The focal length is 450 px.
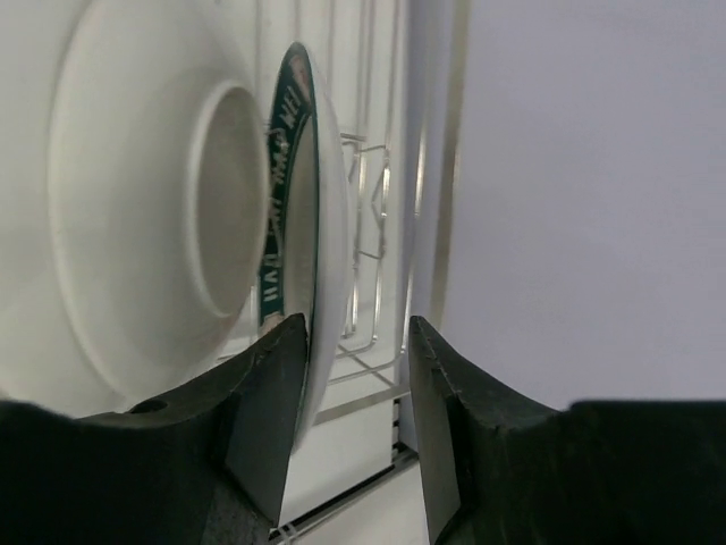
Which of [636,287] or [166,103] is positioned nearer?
[166,103]

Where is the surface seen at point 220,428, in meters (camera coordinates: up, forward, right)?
(-0.025, 0.070, -0.024)

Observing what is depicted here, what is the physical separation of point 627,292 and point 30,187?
373 mm

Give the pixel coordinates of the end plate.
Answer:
(297, 204)

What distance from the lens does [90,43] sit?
0.440 ft

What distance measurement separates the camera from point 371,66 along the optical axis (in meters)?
0.393

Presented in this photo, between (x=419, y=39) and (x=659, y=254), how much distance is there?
0.288 meters

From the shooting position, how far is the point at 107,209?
13.6 cm

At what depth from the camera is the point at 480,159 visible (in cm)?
43.0

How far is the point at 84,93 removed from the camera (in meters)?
0.130

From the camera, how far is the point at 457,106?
441 millimetres

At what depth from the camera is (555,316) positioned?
1.292 feet

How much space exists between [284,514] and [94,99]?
1.281 ft

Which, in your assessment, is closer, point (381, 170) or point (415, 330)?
point (415, 330)

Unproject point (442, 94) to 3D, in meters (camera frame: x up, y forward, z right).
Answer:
(0.178, 0.453, 0.072)

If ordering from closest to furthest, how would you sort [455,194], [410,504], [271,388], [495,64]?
[271,388]
[495,64]
[455,194]
[410,504]

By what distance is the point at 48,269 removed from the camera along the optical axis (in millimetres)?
128
